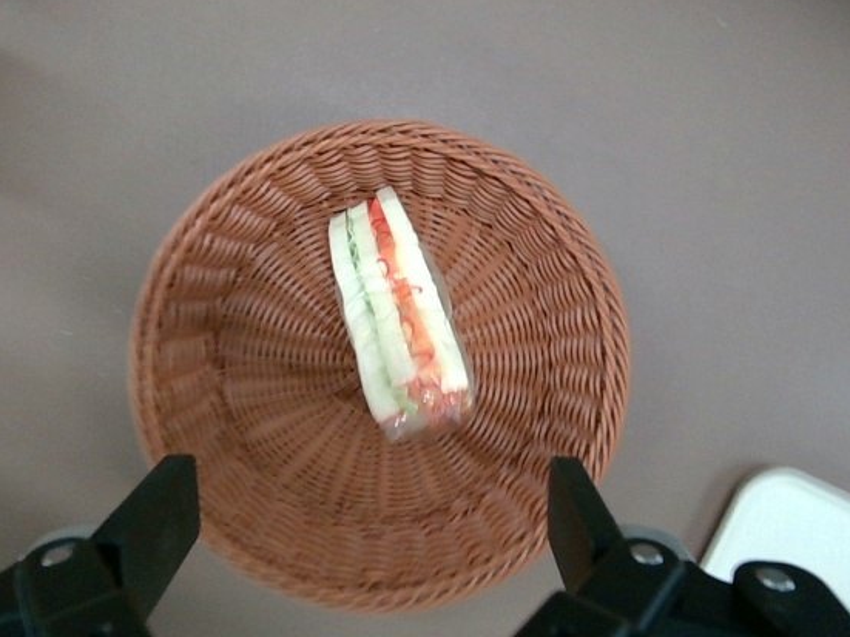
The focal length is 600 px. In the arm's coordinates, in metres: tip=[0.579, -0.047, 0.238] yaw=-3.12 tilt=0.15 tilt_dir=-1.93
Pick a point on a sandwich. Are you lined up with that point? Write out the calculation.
Sandwich: pixel (395, 316)
Going straight down, the gripper lands at: (381, 381)
Offset right in the image ≈ 0.008 m
Offset up in the image ≈ 0.028 m
Image right, in the arm's axes = (cos(yaw), sin(yaw)) = (cos(-3.12), sin(-3.12)) = (-1.000, -0.022)
Image up, in the arm's axes = (-sin(yaw), cos(yaw)) = (0.022, -1.000)
Move = offset right · image right + offset up · image up = 0.008 · (-1.000, -0.022) + 0.028 · (0.022, -1.000) = (-0.007, -0.028) m
Target = tip + move = (0.579, -0.047) + (-0.007, -0.028) = (0.572, -0.075) m
Distance to move = √((-0.007)² + (-0.028)²) = 0.029 m
Lined up (within 0.02 m)? 0.029 ≥ 0.02, so no
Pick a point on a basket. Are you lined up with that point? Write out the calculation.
Basket: pixel (185, 298)
Going straight down, the gripper lands at: (381, 381)
Offset right in the image ≈ -0.117 m
Offset up in the image ≈ 0.035 m
Image right, in the arm's axes = (cos(yaw), sin(yaw)) = (cos(-3.12), sin(-3.12)) = (-1.000, -0.022)
Image up, in the arm's axes = (-sin(yaw), cos(yaw)) = (0.022, -1.000)
Move = offset right · image right + offset up · image up = -0.117 · (-1.000, -0.022) + 0.035 · (0.022, -1.000) = (0.118, -0.032) m
Target = tip + move = (0.579, -0.047) + (0.118, -0.032) = (0.697, -0.079) m
Distance to move = √(0.118² + (-0.032)²) = 0.122 m
Lined up (within 0.02 m)? 0.122 ≥ 0.02, so no
